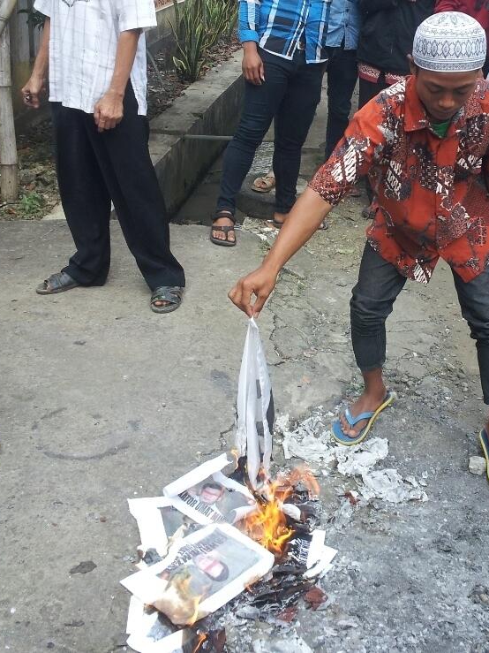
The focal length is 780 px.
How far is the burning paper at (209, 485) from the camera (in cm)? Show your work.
Edge pixels: (163, 495), (227, 455)
True size ≈ 26.2 cm
Apparent size = sqrt((227 - 163)^2 + (495 - 455)^2) = 75 px
Depth = focal length * true size / apparent size = 780 * 26.2 / 75 = 272.5 cm
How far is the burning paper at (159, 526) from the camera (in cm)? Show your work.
Edge pixels: (136, 524), (199, 524)
True size ≈ 20.9 cm
Apparent size = 199 - 136 = 63 px
Depth = focal length * true size / apparent size = 780 * 20.9 / 63 = 258.8 cm
